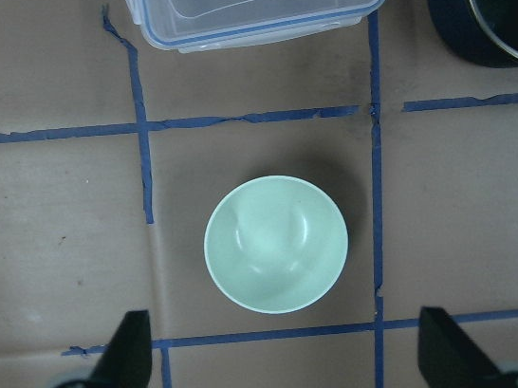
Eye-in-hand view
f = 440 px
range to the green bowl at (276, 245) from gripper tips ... 304 mm
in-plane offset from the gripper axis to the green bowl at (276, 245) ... right 15 mm / down 59 mm
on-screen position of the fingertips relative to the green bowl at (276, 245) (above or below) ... below
